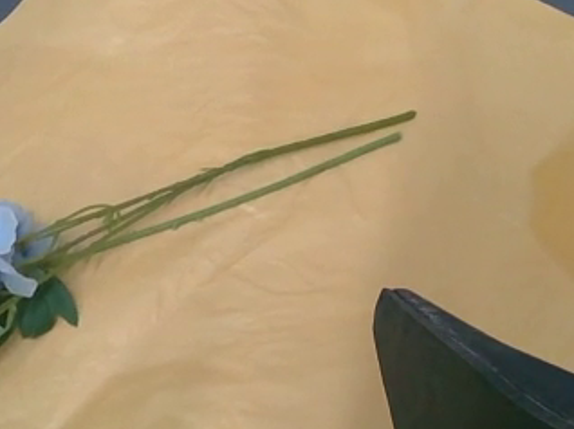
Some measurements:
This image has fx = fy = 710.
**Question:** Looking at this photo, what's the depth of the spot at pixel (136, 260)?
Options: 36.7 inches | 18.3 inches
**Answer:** 18.3 inches

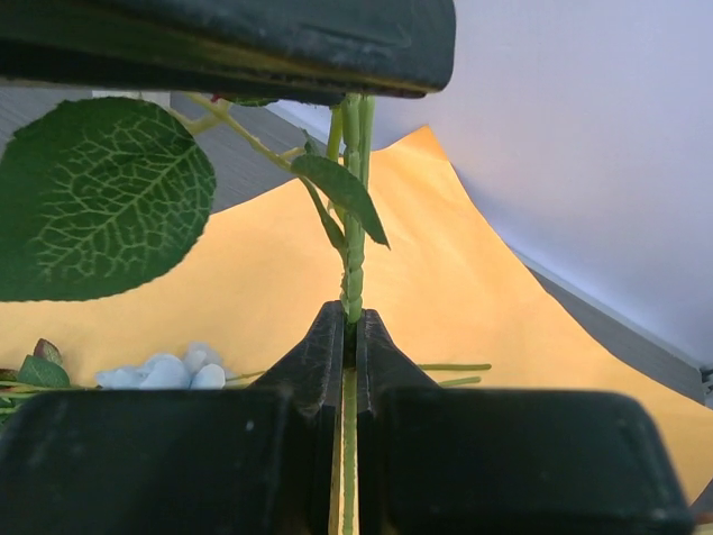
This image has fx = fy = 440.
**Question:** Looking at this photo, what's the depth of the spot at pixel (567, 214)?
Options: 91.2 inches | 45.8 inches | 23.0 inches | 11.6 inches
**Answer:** 23.0 inches

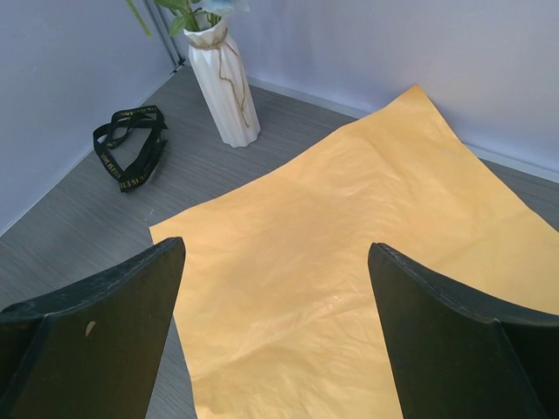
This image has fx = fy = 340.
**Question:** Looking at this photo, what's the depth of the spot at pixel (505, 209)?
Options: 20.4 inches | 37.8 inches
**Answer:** 20.4 inches

